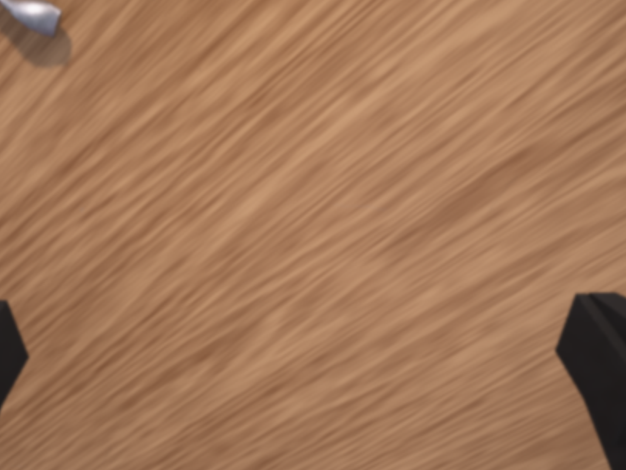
Query: Which of the spot at x=107, y=323 and the spot at x=571, y=119 is at the front, depth-wise?
Result: Looks like the spot at x=571, y=119.
Query: Estimate the camera's range to the spot at x=195, y=309. I need it in cm. Round it.
Result: The spot at x=195, y=309 sits about 25 cm away.
Query: What's the spatial distance between the spot at x=571, y=119 and the spot at x=207, y=37 (cm)? Round it.
Result: I get 14 cm.
Query: From the viewpoint of this shot, is the spot at x=402, y=71 under 10 cm away? (yes/no)
Result: No.
Query: From this vantage point, how far off is the spot at x=195, y=70 (cm)? Round it.
Result: It's 19 cm away.
Query: So how far away from us is the spot at x=331, y=385 in this picture (cm)? Round it.
Result: 28 cm, roughly.
